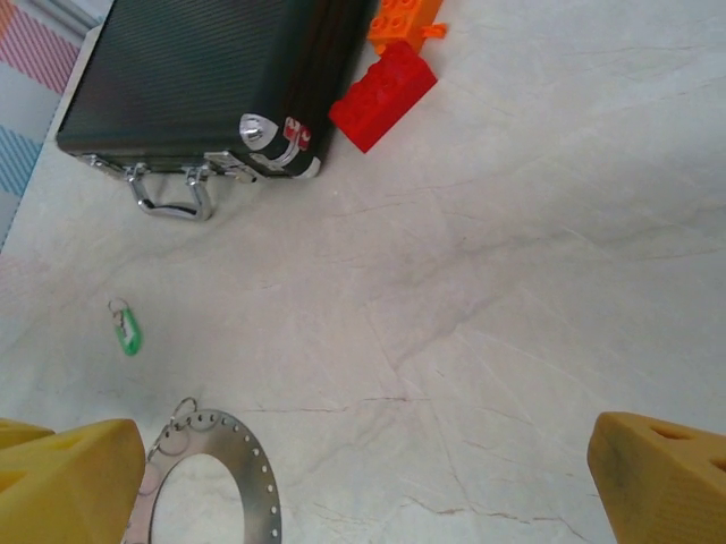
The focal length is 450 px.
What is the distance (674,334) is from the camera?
173mm

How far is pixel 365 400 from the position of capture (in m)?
0.24

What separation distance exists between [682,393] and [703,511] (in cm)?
12.6

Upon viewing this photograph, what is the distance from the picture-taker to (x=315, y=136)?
28.9 centimetres

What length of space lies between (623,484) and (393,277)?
0.17 meters

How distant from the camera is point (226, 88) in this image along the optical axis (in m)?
0.28

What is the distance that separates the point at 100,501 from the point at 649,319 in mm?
194

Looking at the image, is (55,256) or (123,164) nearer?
(123,164)

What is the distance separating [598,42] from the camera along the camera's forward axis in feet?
0.74

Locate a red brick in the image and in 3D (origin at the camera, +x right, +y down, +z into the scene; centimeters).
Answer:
(383, 94), at (1.6, -10.9, 27.1)

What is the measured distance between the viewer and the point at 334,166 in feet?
0.99

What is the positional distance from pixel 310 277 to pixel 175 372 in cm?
13.3

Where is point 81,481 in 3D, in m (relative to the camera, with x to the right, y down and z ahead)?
(-0.047, 0.036, 0.076)

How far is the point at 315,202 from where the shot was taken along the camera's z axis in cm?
30.0

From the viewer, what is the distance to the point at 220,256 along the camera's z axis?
338 millimetres

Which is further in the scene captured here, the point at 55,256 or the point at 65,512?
the point at 55,256

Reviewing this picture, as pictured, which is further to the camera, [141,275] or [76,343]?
[76,343]

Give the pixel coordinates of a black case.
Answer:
(204, 79)

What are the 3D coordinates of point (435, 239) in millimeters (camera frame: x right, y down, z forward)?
(42, -18, 243)
